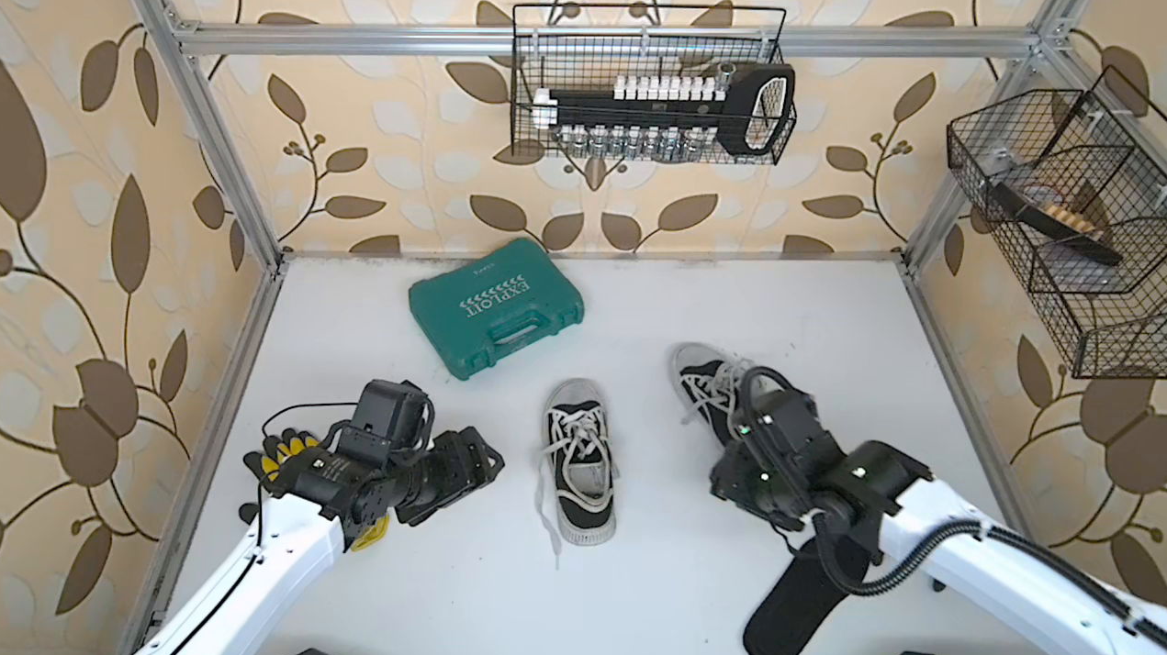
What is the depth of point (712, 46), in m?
0.923
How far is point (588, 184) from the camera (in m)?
1.148
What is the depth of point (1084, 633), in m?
0.438
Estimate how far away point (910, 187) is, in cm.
114.9
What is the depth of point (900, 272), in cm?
122.2
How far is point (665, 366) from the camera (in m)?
1.072
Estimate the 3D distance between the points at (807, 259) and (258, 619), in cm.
106.9
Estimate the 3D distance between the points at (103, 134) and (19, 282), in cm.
22.7
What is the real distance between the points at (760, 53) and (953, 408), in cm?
60.7
